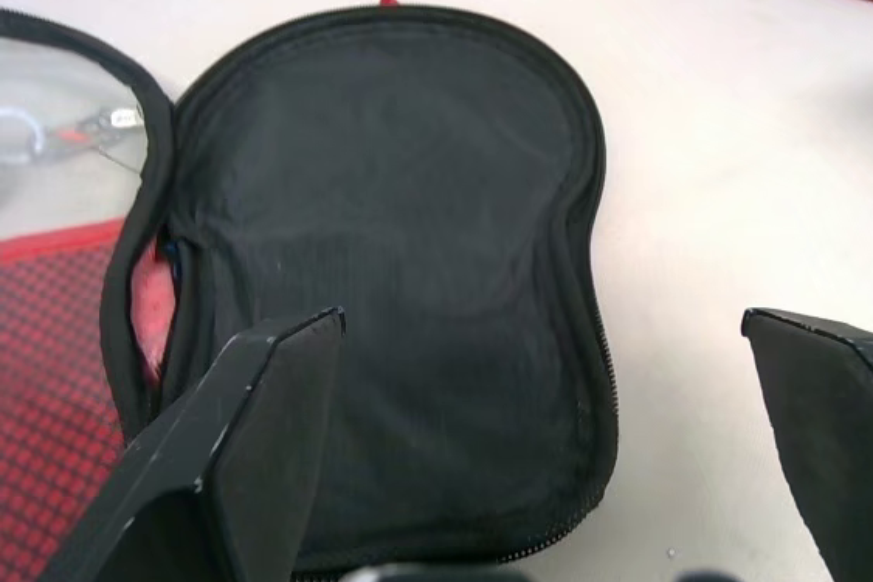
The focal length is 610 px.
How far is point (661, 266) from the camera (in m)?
0.208
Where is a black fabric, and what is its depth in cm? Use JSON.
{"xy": [394, 165], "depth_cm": 23.7}
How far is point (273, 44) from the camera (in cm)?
28.5
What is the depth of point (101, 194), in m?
0.227
